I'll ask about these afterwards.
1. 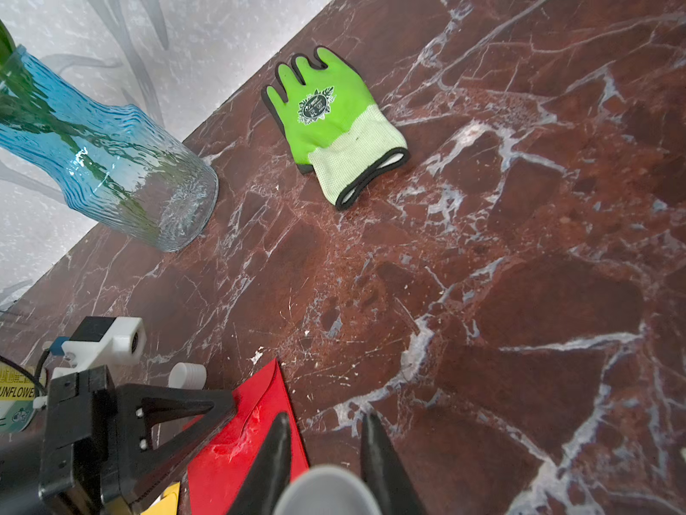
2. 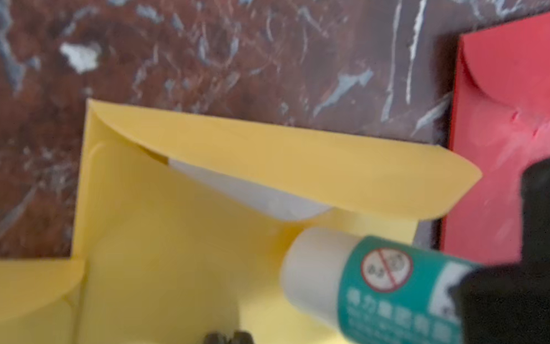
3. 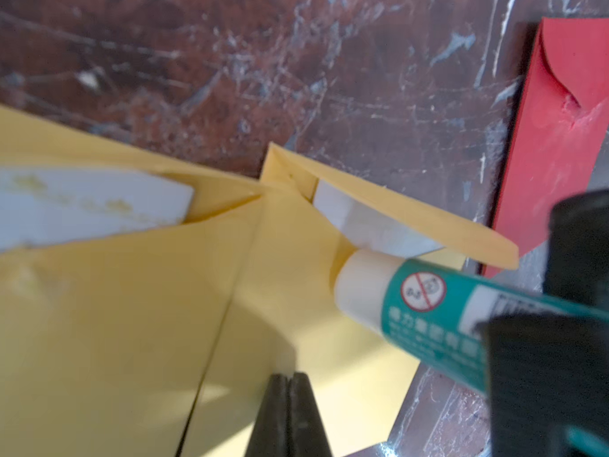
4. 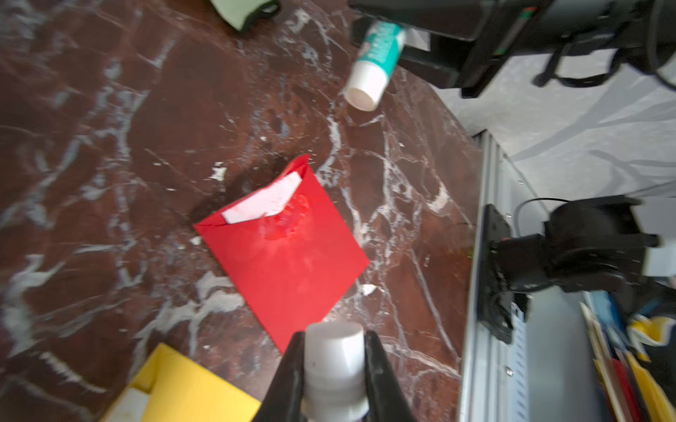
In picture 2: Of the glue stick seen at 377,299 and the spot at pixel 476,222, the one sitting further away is the spot at pixel 476,222.
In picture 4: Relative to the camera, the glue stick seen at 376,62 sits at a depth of 14.0 centimeters.
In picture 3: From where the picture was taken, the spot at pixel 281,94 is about 6.8 centimeters away.
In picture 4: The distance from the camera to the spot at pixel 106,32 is 16.8 centimeters.
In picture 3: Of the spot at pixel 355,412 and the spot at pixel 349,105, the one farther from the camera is the spot at pixel 355,412.
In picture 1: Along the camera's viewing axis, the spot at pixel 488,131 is 22.5 centimeters out.
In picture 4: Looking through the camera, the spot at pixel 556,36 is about 13.6 centimeters away.
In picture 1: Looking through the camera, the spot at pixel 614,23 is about 21.2 centimeters away.
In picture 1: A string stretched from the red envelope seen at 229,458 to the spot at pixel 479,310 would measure 20.6 centimeters.
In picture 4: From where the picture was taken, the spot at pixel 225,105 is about 20.2 centimeters away.
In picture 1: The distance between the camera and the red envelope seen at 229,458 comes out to 21.3 centimeters.
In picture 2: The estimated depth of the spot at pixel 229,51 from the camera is 8.0 centimeters.
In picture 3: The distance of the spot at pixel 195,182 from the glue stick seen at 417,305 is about 5.6 centimeters.
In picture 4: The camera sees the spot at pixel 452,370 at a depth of 25.4 centimeters.
